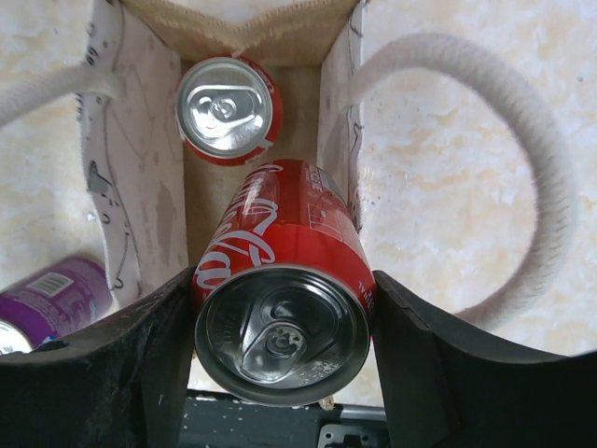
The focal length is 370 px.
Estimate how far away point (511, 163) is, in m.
0.34
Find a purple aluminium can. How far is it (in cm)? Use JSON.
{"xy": [61, 299], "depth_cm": 26.4}
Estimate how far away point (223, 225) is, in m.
0.13
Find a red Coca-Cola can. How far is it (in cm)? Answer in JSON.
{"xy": [284, 284], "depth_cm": 10.5}
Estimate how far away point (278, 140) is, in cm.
32.0
